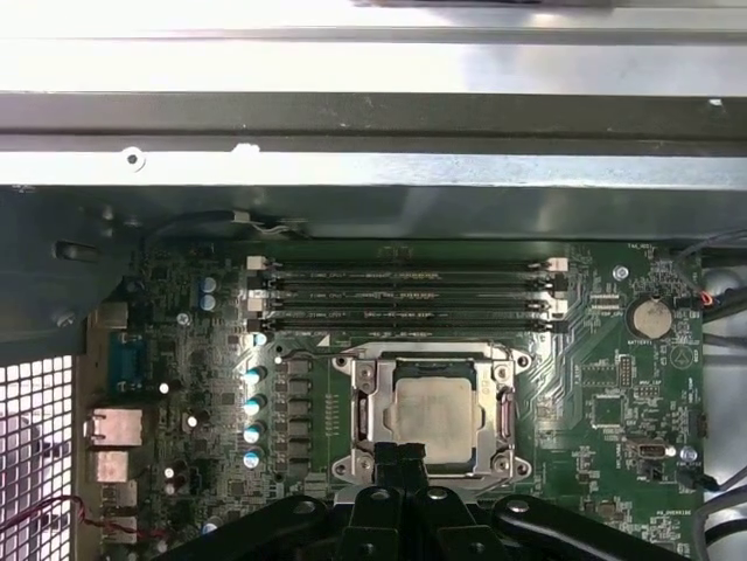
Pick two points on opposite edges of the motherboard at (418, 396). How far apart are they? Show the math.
Actual size ≈ 29.9 cm
Opposite edges: (111, 399), (702, 395)
Size in the image = √((702 - 111)² + (399 - 395)²) = 591 px
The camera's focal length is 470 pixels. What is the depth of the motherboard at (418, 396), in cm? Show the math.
Depth = focal length · actual size / size in the image = 470 · 29.9 / 591 = 23.8 cm
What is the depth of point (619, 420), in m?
0.240
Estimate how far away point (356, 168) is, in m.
0.092
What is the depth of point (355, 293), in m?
0.239
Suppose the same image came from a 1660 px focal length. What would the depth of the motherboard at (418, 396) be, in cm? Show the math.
Depth = focal length · actual size / size in the image = 1660 · 29.9 / 591 = 84.0 cm
